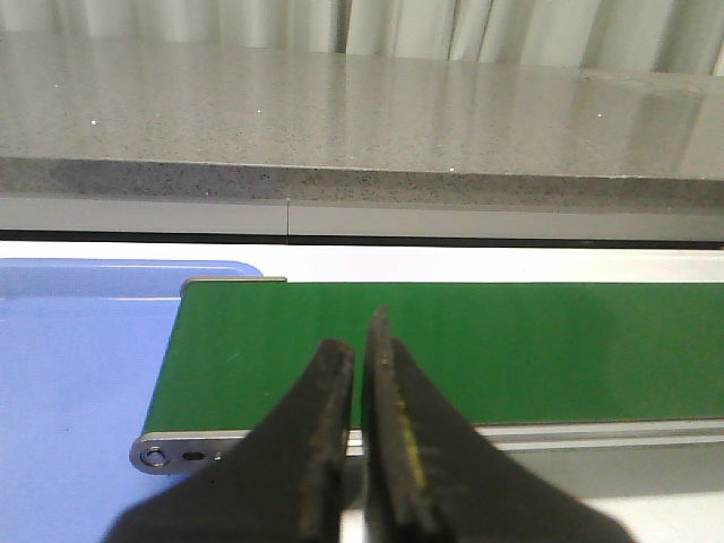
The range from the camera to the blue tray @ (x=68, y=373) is 42 centimeters.
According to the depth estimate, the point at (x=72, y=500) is 33 centimeters from the camera.
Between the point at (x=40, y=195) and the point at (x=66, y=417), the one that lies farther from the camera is the point at (x=40, y=195).
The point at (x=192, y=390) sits 33 centimeters from the camera.
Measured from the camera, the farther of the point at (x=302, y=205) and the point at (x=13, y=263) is the point at (x=302, y=205).
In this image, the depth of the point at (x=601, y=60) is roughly 121 centimeters.
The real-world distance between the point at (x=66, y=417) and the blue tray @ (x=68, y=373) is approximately 5 centimeters.
